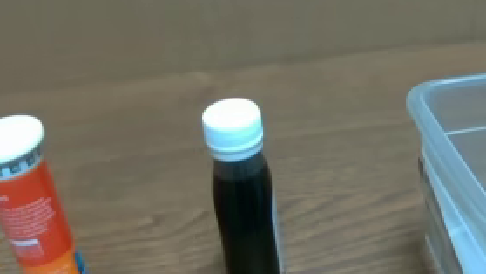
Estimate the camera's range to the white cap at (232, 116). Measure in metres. 0.280
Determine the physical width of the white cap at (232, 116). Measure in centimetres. 2.9
